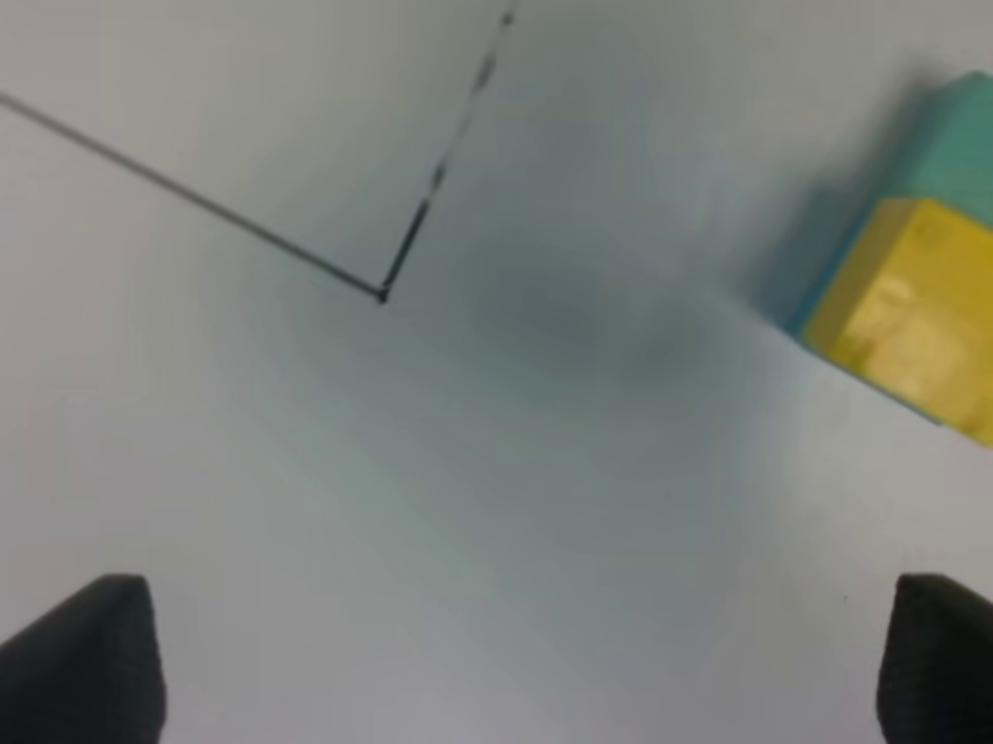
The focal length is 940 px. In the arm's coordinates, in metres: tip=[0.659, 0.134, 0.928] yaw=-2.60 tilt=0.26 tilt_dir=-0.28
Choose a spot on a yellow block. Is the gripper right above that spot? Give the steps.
Yellow block: pixel (902, 318)
Where the gripper would land: (616, 355)
Offset right in the picture ≈ 0.068 m
Offset up in the picture ≈ 0.023 m
Picture right, in the arm's axes = (cos(yaw), sin(yaw)) = (cos(-2.60), sin(-2.60)) = (-0.857, -0.516)
Picture up, in the arm's axes = (-sin(yaw), cos(yaw)) = (0.516, -0.857)
Move = offset right × picture right + offset up × picture up = 0.068 × (-0.857, -0.516) + 0.023 × (0.516, -0.857) = (-0.046, -0.055) m
Target = tip + move = (0.659, 0.134) + (-0.046, -0.055) = (0.613, 0.079) m
Length of the move = √((-0.046)² + (-0.055)²) = 0.072 m
Lined up (within 0.02 m)? 0.072 ≥ 0.02, so no
